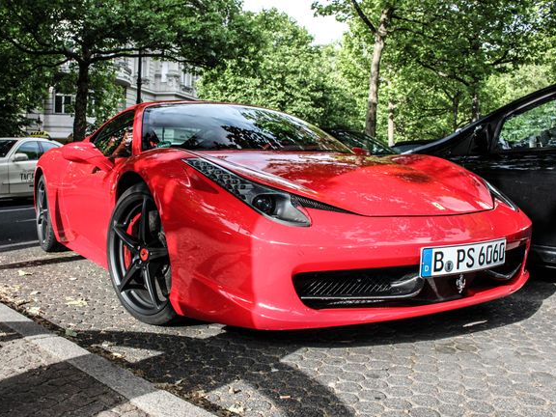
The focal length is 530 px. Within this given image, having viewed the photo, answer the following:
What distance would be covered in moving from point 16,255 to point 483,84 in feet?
59.5

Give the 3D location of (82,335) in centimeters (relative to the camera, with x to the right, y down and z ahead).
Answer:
(-100, 65, 274)

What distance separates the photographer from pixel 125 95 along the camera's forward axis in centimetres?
4063

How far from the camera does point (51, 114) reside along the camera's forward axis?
117 feet

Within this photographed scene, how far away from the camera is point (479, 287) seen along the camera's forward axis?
277cm

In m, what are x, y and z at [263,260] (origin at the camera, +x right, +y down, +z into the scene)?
(-0.06, 0.22, 2.26)

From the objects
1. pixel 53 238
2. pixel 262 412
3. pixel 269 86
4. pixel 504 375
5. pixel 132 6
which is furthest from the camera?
pixel 269 86

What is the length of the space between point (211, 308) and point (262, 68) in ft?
61.4

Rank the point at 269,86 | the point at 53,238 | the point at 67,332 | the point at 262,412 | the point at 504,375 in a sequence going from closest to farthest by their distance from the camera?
the point at 262,412 → the point at 504,375 → the point at 67,332 → the point at 53,238 → the point at 269,86

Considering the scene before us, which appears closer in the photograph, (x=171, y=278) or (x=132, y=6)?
(x=171, y=278)

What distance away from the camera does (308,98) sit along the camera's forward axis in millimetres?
31287

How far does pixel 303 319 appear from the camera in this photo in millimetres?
2305

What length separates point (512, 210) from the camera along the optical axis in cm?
307

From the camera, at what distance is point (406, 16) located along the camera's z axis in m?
19.2

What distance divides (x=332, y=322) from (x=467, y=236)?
79 cm

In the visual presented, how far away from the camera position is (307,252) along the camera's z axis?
2.24 m

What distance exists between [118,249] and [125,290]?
0.84ft

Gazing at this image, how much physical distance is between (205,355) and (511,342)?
5.00 ft

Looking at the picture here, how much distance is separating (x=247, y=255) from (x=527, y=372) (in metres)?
1.31

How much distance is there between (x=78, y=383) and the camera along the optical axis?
213cm

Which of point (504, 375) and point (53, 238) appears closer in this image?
point (504, 375)

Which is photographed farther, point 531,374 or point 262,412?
point 531,374

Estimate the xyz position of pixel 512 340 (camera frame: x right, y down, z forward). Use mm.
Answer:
(1194, 672, 2698)
